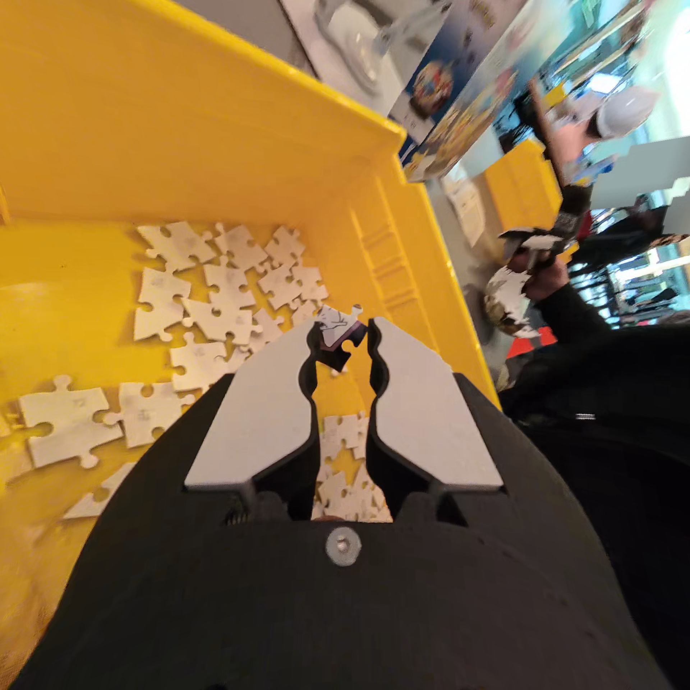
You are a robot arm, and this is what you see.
| extra depth of the spot at pixel (x=552, y=59) over the spot at pixel (x=219, y=260) | 360.6 cm |
| which nearer the spot at pixel (x=222, y=234) vs the spot at pixel (x=235, y=457) | the spot at pixel (x=235, y=457) |
| point-to-point distance the spot at pixel (x=219, y=260)–the spot at pixel (x=222, y=234) | 1.9 cm |
| sensor-to-spot at pixel (x=89, y=460) distance | 12.1 cm |
| range to the spot at pixel (x=44, y=548) | 10.8 cm |
| lens-to-spot at pixel (x=133, y=120) distance | 10.8 cm |
